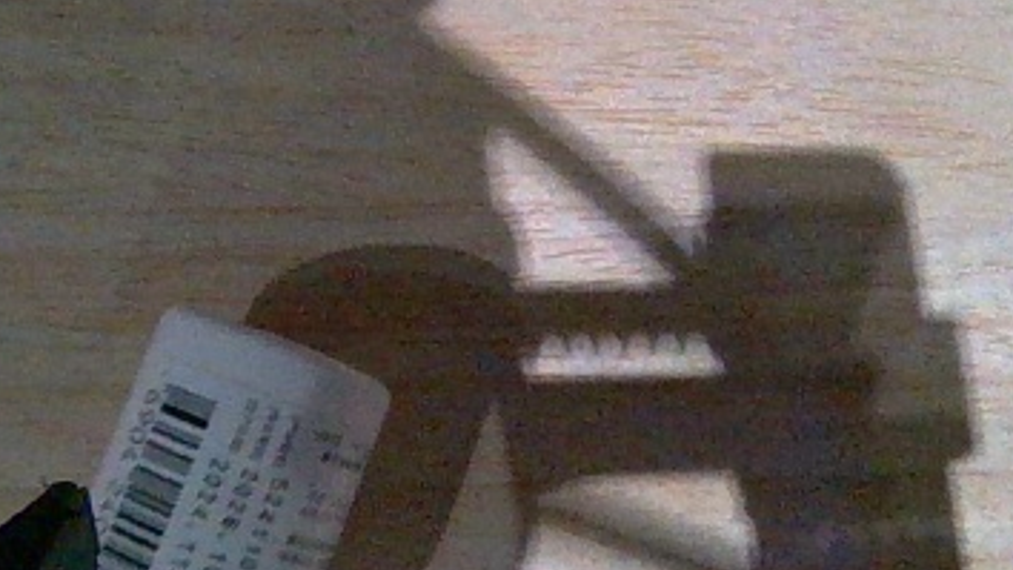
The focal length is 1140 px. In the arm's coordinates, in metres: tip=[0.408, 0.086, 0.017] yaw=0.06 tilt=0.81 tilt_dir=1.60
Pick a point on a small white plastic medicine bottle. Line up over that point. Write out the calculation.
Small white plastic medicine bottle: pixel (221, 562)
Spot straight below the gripper: (503, 557)
Error right in the picture ~ -0.033 m
Error up in the picture ~ -0.002 m
Picture right, in the arm's axes = (cos(yaw), sin(yaw)) = (cos(0.06), sin(0.06)) = (0.998, 0.060)
Picture up, in the arm's axes = (-sin(yaw), cos(yaw)) = (-0.060, 0.998)
Move = error right * picture right + error up * picture up = -0.033 * (0.998, 0.060) + (-0.002) * (-0.060, 0.998) = (-0.033, -0.004) m
New position = tip + move = (0.408, 0.086) + (-0.033, -0.004) = (0.375, 0.082) m
Length of the move = sqrt((-0.033)**2 + (-0.004)**2) = 0.033 m
Lined up to begin with (within 0.02 m)? 0.033 >= 0.02, so no
